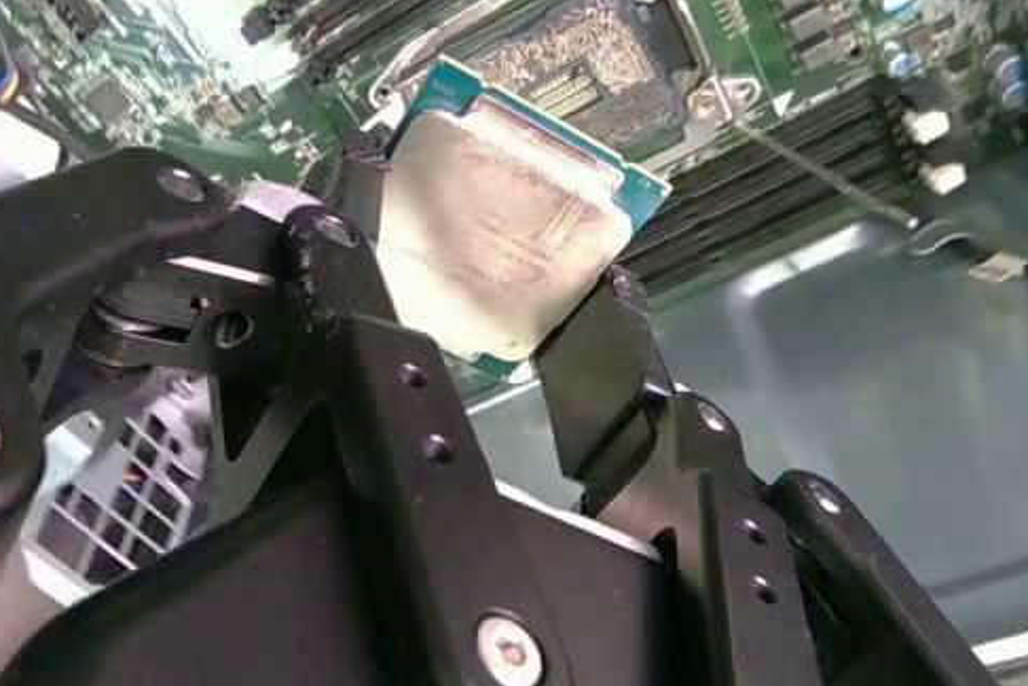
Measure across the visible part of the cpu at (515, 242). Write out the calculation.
Actual size ≈ 4.2 cm
Opposite edges: (385, 165), (591, 287)
Size in pixels = √((591 − 385)² + (287 − 165)²) = 239 px
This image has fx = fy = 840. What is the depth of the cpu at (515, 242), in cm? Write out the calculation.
Depth = focal length × actual size ÷ size in pixels = 840 × 4.2 ÷ 239 = 14.8 cm
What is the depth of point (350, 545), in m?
0.073
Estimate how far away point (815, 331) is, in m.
0.261
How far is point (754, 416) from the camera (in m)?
0.248
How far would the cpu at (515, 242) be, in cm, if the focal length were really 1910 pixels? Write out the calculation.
Depth = focal length × actual size ÷ size in pixels = 1910 × 4.2 ÷ 239 = 33.6 cm
